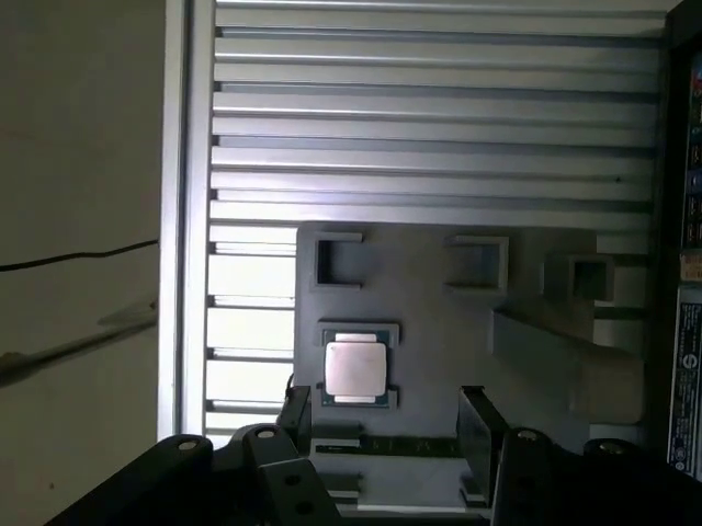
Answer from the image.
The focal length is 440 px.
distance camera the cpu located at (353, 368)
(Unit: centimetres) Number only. 30.0
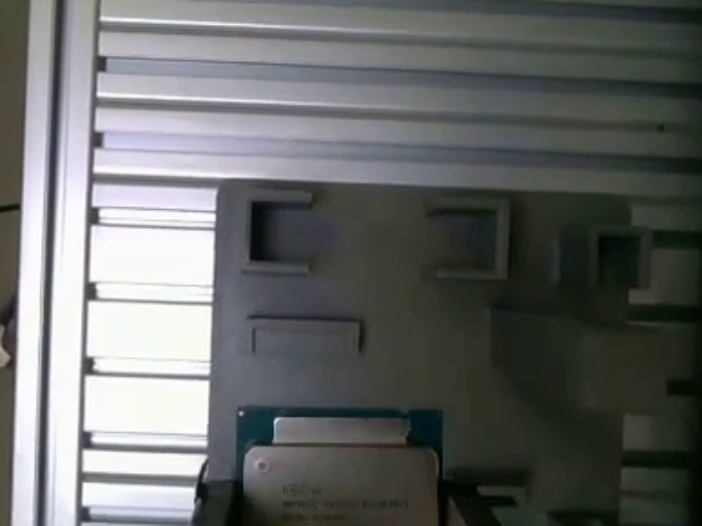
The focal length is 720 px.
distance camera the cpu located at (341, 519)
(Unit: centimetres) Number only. 15.4
